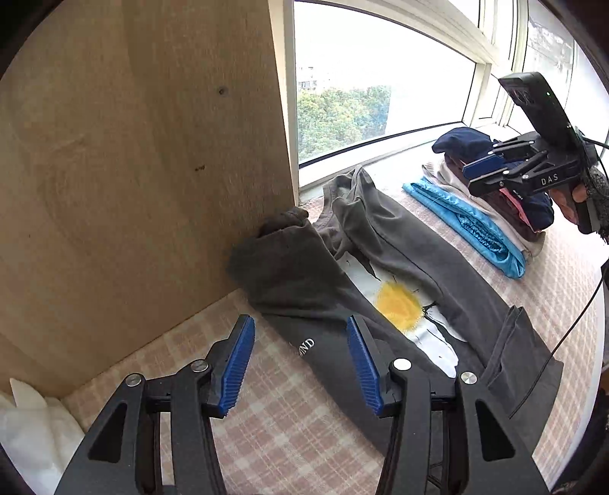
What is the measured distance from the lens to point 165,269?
203 millimetres

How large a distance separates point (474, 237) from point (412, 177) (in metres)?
0.176

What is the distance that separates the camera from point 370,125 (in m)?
0.436

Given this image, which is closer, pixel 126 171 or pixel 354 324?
pixel 354 324

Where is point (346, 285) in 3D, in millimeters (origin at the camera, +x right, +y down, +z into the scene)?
(48, 30, 243)

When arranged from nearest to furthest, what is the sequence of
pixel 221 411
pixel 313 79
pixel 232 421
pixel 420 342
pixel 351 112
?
1. pixel 221 411
2. pixel 232 421
3. pixel 420 342
4. pixel 313 79
5. pixel 351 112

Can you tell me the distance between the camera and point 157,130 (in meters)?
0.131

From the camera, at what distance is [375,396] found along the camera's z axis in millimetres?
67

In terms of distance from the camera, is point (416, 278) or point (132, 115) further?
point (416, 278)

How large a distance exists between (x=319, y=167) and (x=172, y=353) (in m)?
0.367

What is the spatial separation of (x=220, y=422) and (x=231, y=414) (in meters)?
0.015

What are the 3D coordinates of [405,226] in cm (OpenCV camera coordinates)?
(13.8, -4.0, 28.4)

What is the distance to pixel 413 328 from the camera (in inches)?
9.06

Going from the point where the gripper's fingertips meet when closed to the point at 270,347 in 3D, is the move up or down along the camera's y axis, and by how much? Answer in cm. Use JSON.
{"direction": "down", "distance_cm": 5.7}

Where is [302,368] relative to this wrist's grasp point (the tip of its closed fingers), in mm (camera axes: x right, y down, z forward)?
(2, 74, 81)

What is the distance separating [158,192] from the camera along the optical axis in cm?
16.1

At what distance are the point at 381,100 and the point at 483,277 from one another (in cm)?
40.6

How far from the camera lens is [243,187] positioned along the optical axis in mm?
212

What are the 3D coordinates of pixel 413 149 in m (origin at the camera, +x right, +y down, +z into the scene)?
(0.279, -0.267, 0.486)

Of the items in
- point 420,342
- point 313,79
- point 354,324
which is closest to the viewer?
point 354,324

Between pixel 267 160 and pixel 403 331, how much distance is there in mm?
226

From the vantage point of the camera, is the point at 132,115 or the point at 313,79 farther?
the point at 313,79

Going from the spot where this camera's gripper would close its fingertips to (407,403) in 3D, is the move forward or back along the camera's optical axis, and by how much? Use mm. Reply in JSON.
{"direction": "back", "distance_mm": 75}

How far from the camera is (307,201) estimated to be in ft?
1.180

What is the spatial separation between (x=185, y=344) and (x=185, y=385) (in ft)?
0.622

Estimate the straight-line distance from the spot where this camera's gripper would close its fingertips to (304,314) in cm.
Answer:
9.4

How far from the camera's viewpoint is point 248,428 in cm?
17.3
